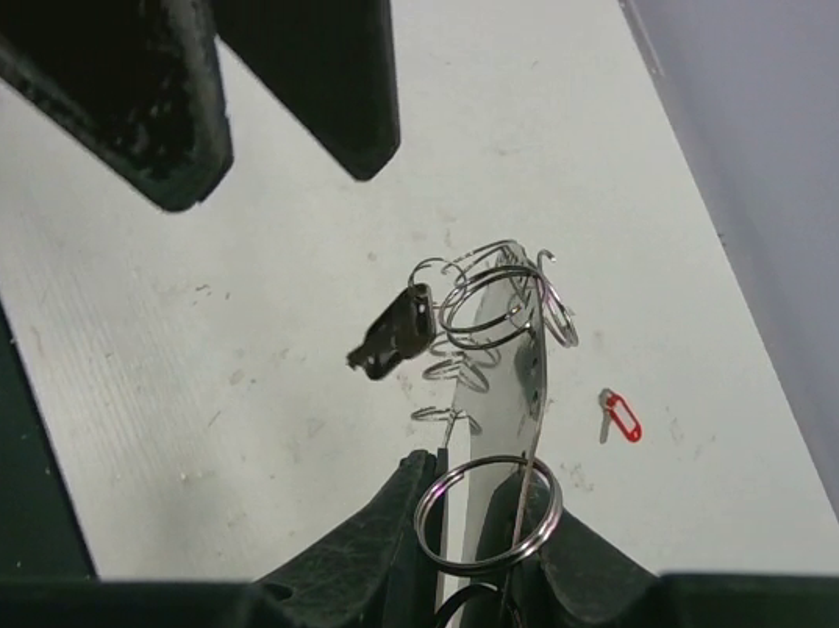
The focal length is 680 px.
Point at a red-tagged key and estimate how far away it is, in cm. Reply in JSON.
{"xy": [613, 405], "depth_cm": 62.2}
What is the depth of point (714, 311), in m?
0.753
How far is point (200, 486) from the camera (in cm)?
40.5
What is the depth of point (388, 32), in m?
0.148
